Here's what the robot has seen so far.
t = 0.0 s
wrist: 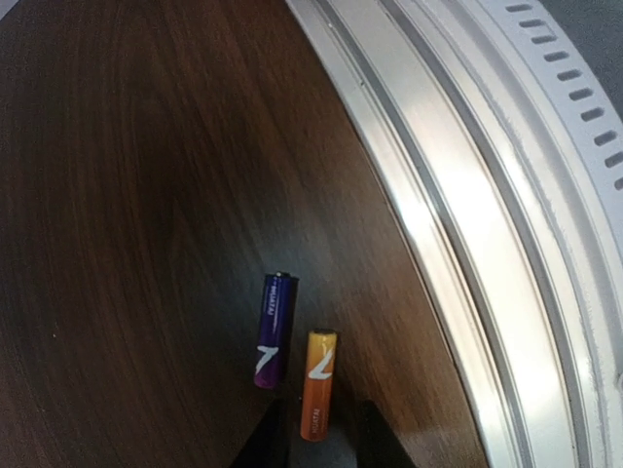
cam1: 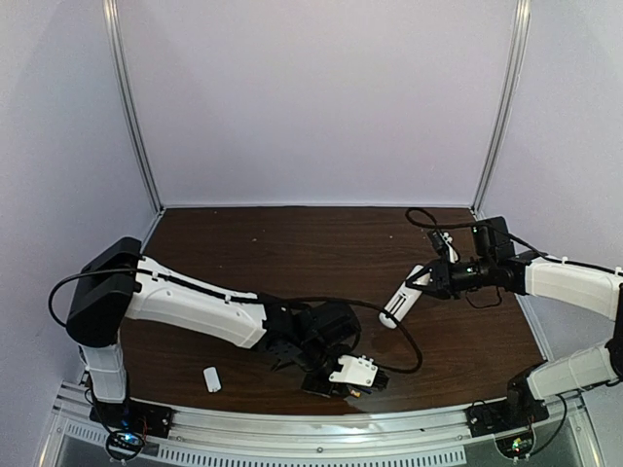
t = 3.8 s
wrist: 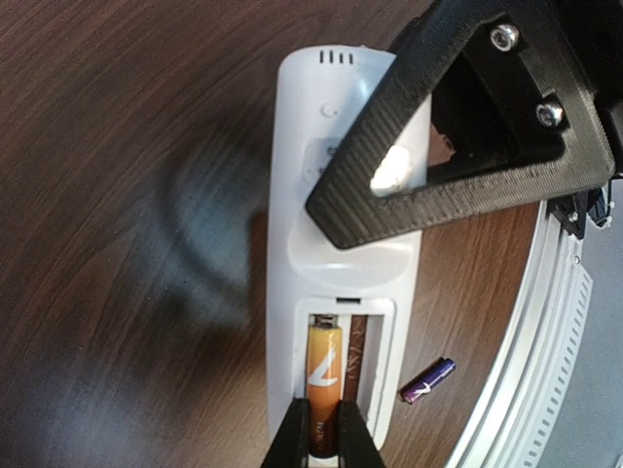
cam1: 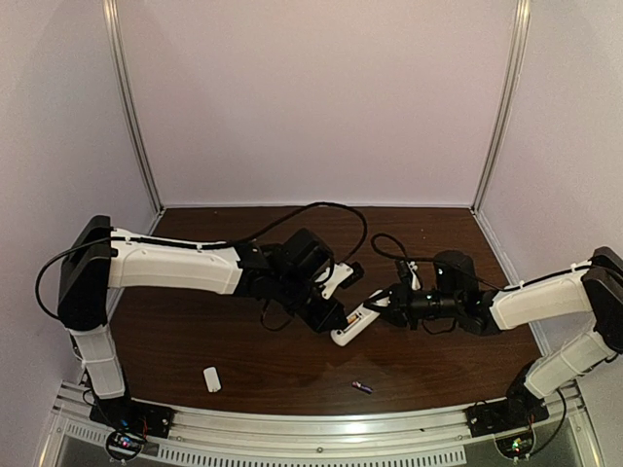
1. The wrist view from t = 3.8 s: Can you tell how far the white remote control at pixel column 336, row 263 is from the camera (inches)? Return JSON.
{"answer_in": 3.3}
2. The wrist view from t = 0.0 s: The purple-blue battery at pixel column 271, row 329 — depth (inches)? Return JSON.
{"answer_in": 4.6}
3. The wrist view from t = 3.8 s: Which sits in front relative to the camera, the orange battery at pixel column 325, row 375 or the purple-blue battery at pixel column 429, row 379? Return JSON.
{"answer": "orange battery"}
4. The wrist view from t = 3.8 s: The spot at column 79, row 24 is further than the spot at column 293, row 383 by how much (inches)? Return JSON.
{"answer_in": 3.2}
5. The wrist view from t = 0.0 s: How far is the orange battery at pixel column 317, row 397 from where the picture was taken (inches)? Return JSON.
{"answer_in": 4.4}
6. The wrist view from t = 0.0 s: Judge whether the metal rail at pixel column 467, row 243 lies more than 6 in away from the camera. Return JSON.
{"answer": false}
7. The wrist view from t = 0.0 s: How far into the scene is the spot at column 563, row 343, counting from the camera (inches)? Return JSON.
{"answer_in": 4.2}
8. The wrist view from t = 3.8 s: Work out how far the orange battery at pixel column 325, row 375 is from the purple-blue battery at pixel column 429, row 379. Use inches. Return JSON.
{"answer_in": 5.6}
